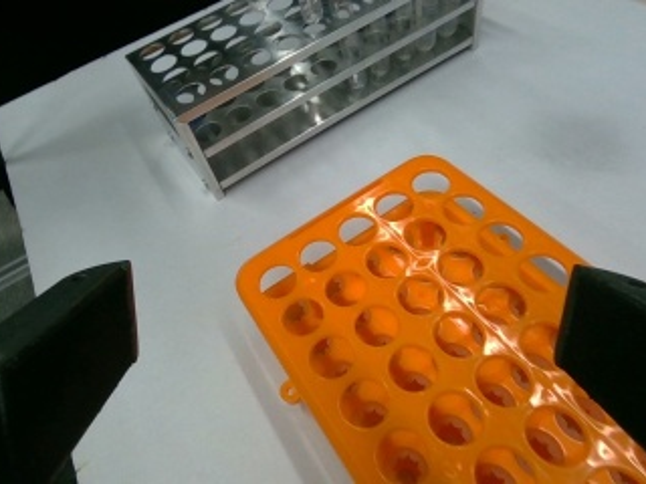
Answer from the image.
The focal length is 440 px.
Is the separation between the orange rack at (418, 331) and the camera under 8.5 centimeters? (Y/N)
N
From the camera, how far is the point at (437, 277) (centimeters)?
18.9 centimeters
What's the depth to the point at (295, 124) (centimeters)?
31.6 centimeters
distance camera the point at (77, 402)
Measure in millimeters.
70 millimeters
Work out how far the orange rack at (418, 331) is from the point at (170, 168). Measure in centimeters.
24.5 centimeters
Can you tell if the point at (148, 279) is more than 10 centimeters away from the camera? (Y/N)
Y
